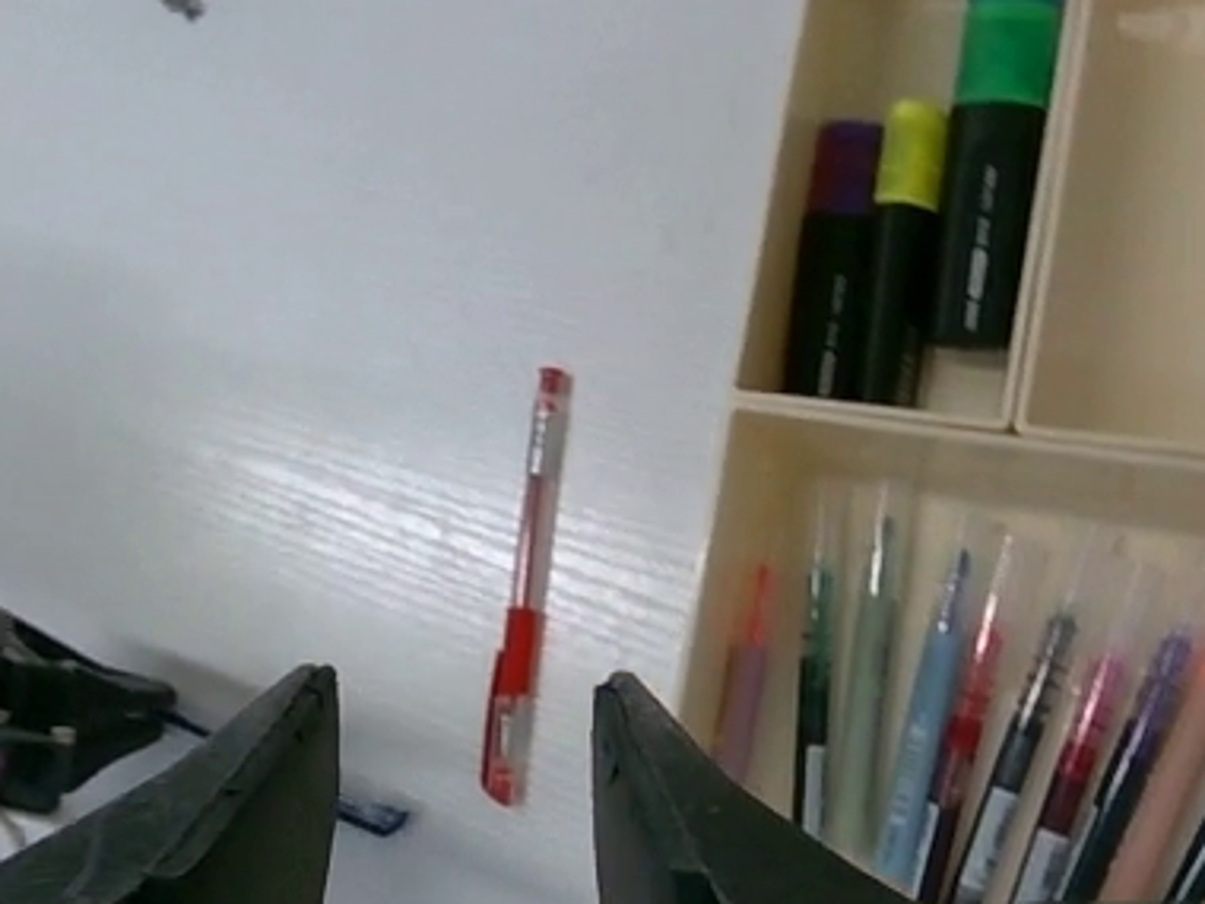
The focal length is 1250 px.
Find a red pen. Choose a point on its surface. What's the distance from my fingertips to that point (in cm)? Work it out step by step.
Where the fingertips would meet: pixel (460, 696), depth ≈ 14.9 cm
Red pen: pixel (515, 686), depth ≈ 41.9 cm
Forward = object depth - fingertip depth = 41.9 - 14.9 = 27.0 cm
Right of the fingertips ≈ 0.8 cm
Down from the fingertips ≈ 3.1 cm
Straight-line distance = √(forward² + right² + down²) = √(27.0² + 0.8² + 3.1²) = 27.2 cm
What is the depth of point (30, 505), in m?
0.498
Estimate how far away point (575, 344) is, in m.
0.434
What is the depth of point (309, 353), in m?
0.468
